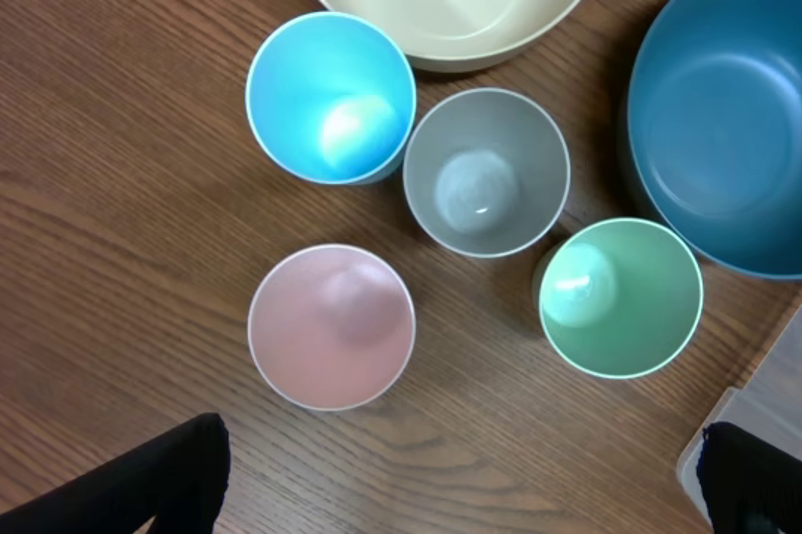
Operator: What's the camera depth reading for the light blue cup at (328, 88)? Roughly is fine. Write numbers in words.
Robot: twenty-eight centimetres
Operator: Relative to my gripper, is the pink cup at (333, 325) on the left or the right?
Robot: left
Operator: From the tips of the fingers, how far forward along the approach axis is the green cup at (620, 282)? Roughly is fine. Write numbers in words.
Robot: twenty centimetres
